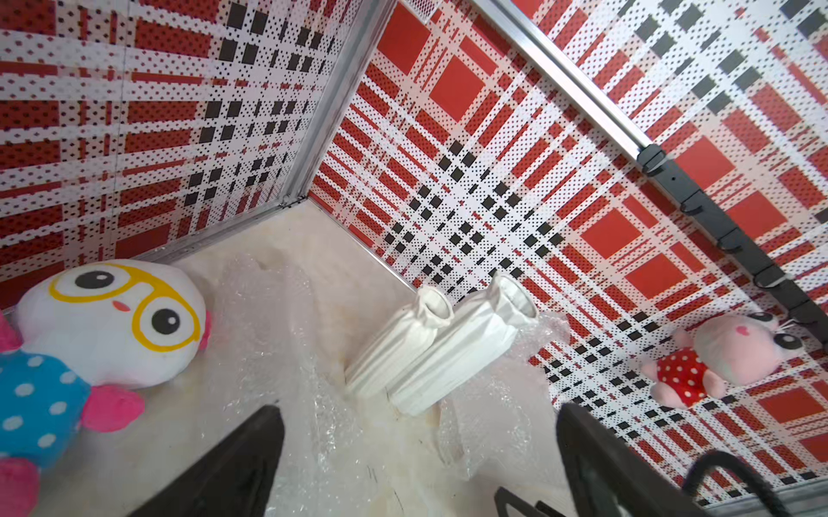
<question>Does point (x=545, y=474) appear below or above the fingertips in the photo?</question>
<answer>below</answer>
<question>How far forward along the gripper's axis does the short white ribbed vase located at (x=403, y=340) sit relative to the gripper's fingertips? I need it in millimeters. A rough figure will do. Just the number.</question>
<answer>195</answer>
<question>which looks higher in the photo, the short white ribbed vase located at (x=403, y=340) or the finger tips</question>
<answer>the short white ribbed vase located at (x=403, y=340)</answer>
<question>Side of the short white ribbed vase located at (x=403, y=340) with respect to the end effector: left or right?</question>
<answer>left</answer>
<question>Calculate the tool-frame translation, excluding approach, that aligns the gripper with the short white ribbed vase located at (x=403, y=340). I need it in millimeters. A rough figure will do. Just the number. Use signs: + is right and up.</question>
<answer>(-16, -144)</answer>
